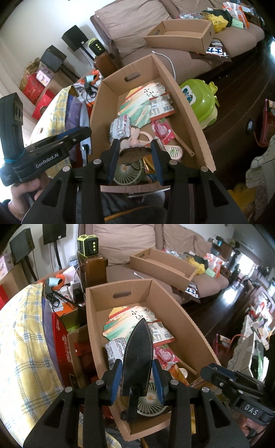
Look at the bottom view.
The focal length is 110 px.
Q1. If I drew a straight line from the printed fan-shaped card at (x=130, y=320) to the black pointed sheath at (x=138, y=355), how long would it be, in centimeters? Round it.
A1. About 25cm apart.

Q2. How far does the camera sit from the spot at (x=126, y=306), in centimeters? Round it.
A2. The spot at (x=126, y=306) sits about 40cm away.

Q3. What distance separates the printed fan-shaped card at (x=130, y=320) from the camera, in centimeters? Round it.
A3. Depth: 36cm.

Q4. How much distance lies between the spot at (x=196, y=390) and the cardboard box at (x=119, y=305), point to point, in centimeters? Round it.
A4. I'd say 38cm.

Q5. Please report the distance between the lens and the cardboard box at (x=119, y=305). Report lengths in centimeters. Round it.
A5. Approximately 39cm.

